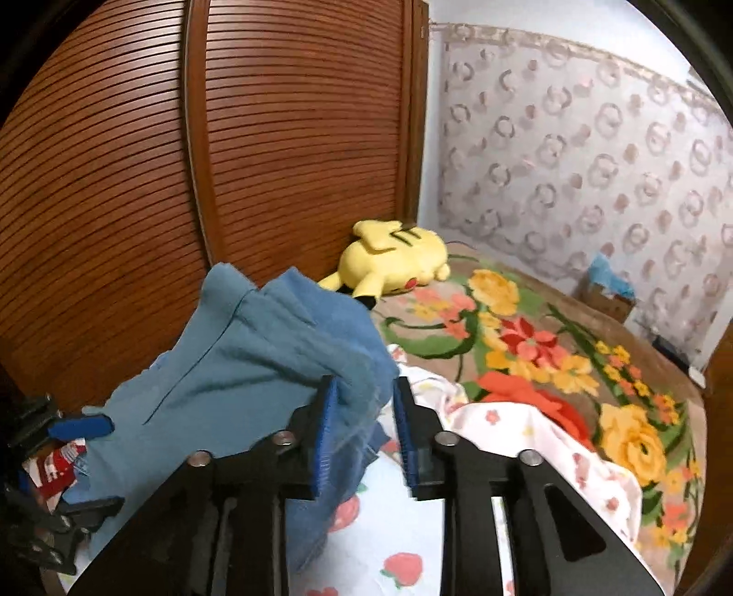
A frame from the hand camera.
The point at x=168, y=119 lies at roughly 15 inches from the camera.
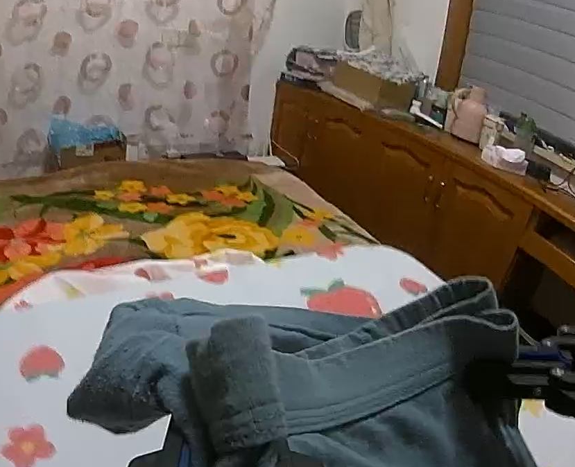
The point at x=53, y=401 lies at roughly 9 inches from the camera.
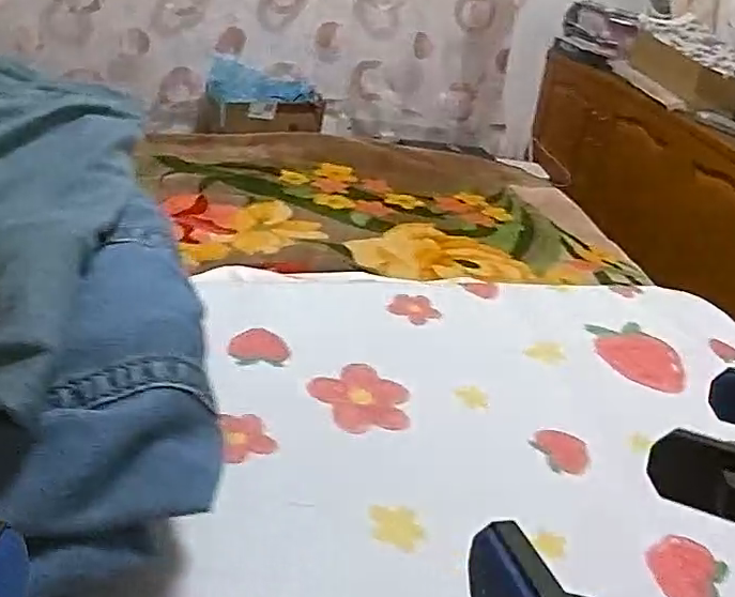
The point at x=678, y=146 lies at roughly 67 inches from the camera.
